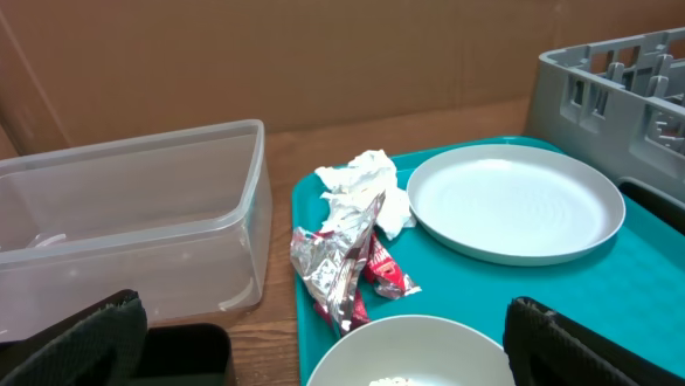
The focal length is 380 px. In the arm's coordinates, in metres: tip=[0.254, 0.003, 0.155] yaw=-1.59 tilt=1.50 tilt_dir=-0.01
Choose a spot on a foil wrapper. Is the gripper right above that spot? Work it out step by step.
Foil wrapper: pixel (329, 253)
Going straight down, the gripper lands: below the image
Error right in the image: about -0.013 m
Error up in the image: about 0.155 m
Image right, in the arm's axes = (cos(yaw), sin(yaw)) = (cos(-1.59), sin(-1.59)) = (-0.019, -1.000)
Image up, in the arm's axes = (-sin(yaw), cos(yaw)) = (1.000, -0.019)
Move = error right * image right + error up * image up = -0.013 * (-0.019, -1.000) + 0.155 * (1.000, -0.019) = (0.155, 0.010) m
New position = tip + move = (0.254, 0.003) + (0.155, 0.010) = (0.409, 0.013) m
Length of the move = sqrt(0.155^2 + 0.010^2) = 0.155 m
Lined up (within 0.02 m)? 0.155 >= 0.02, so no
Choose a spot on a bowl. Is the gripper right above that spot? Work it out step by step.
Bowl: pixel (422, 349)
Going straight down, the gripper lands: below the image
Error right in the image: about 0.041 m
Error up in the image: about 0.079 m
Image right, in the arm's axes = (cos(yaw), sin(yaw)) = (cos(-1.59), sin(-1.59)) = (-0.019, -1.000)
Image up, in the arm's axes = (-sin(yaw), cos(yaw)) = (1.000, -0.019)
Move = error right * image right + error up * image up = 0.041 * (-0.019, -1.000) + 0.079 * (1.000, -0.019) = (0.078, -0.043) m
New position = tip + move = (0.254, 0.003) + (0.078, -0.043) = (0.332, -0.040) m
Length of the move = sqrt(0.078^2 + (-0.043)^2) = 0.089 m
Lined up (within 0.02 m)? 0.089 >= 0.02, so no
